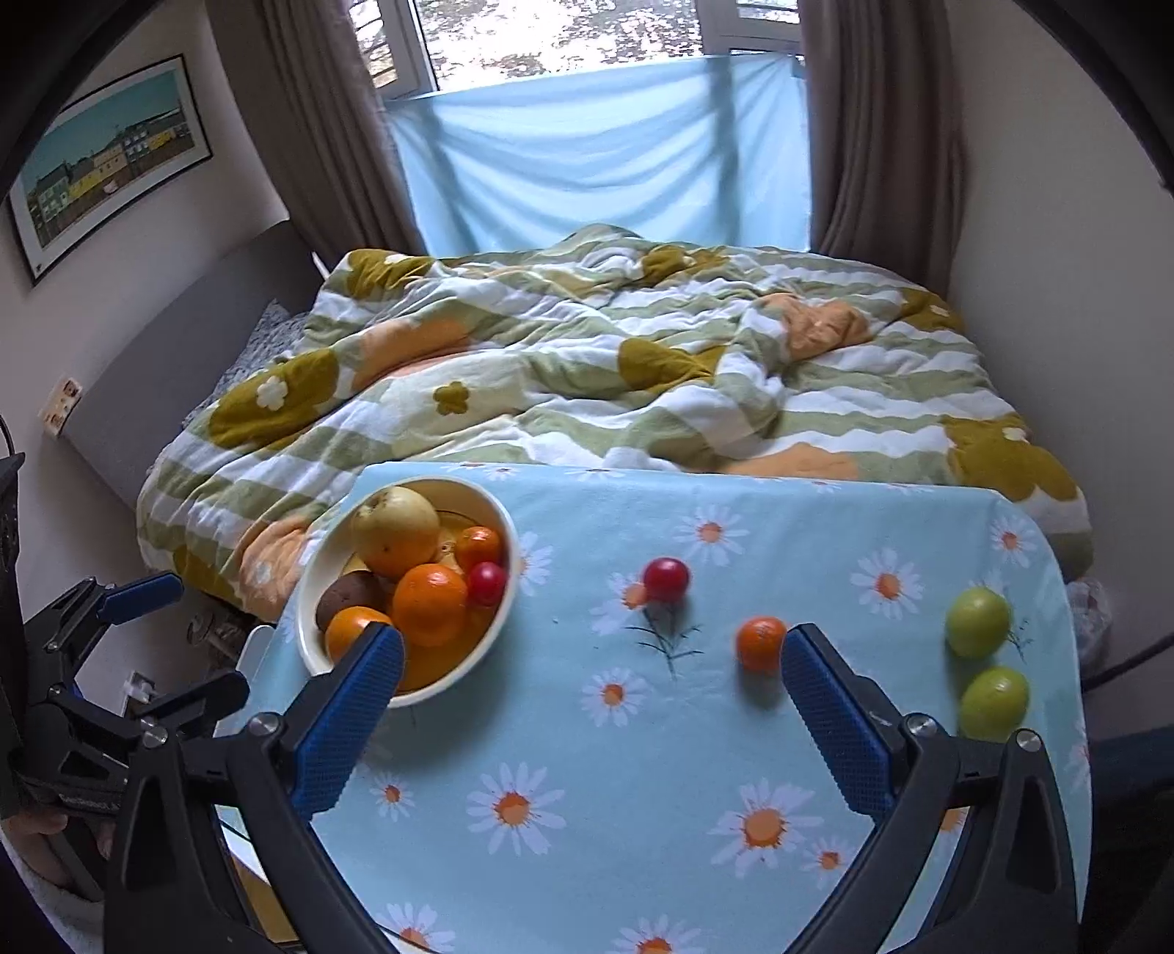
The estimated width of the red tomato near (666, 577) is 31 mm.
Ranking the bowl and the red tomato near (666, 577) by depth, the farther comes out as the bowl.
